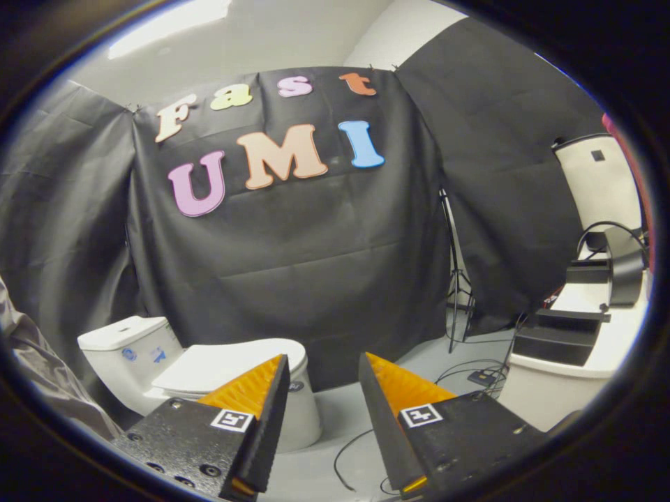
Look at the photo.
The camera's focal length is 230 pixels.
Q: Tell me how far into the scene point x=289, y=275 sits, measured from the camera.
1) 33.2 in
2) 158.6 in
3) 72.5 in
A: 1) 33.2 in
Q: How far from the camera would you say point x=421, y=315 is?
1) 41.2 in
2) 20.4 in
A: 1) 41.2 in
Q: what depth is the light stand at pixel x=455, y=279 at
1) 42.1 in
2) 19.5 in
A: 1) 42.1 in
